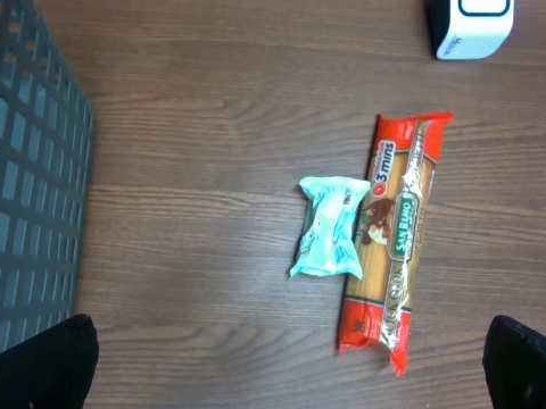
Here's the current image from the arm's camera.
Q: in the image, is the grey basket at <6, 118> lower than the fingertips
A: no
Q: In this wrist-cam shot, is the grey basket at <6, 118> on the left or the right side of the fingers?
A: left
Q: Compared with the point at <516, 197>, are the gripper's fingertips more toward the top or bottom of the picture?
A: bottom
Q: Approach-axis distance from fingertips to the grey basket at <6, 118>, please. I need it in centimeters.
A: 18.4cm
